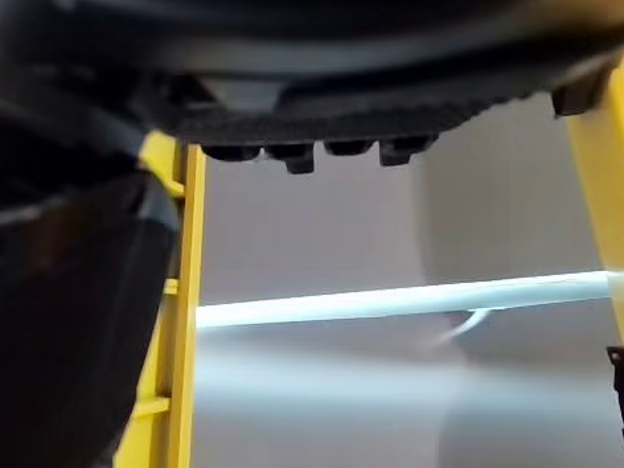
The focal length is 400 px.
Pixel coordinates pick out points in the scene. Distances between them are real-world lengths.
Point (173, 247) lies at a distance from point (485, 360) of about 918 millimetres.
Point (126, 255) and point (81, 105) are 23 millimetres apart.
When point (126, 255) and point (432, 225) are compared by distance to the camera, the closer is point (126, 255).
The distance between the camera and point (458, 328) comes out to 895 millimetres.
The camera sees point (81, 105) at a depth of 56 millimetres.
